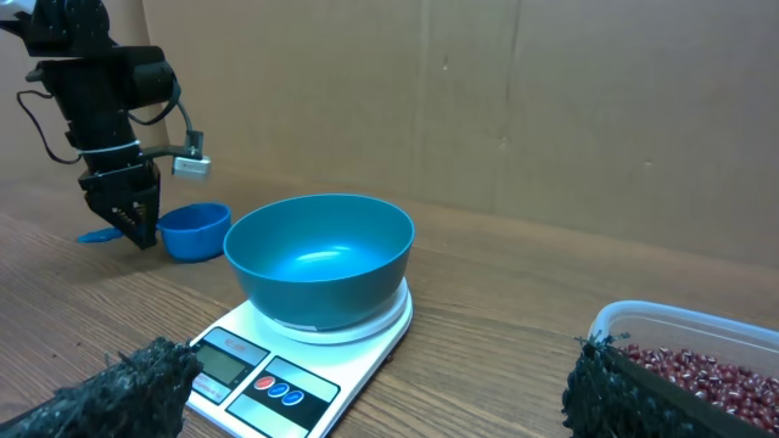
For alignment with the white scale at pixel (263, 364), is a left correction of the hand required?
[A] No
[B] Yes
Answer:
[B] Yes
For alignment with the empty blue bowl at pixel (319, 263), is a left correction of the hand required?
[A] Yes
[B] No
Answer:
[A] Yes
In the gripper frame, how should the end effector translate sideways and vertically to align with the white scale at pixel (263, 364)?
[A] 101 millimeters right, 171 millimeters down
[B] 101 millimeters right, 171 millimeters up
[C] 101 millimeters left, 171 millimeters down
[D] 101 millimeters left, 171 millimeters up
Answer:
[C] 101 millimeters left, 171 millimeters down
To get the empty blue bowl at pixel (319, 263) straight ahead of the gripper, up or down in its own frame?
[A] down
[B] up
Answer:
[A] down
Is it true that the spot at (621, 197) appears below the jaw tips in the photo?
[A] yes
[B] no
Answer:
[B] no
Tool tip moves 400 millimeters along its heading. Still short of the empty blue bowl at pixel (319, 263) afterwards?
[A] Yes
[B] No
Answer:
[B] No
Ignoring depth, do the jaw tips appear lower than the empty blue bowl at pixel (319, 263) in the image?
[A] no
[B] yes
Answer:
[B] yes
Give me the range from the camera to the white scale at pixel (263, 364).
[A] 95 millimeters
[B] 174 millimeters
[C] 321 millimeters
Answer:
[C] 321 millimeters
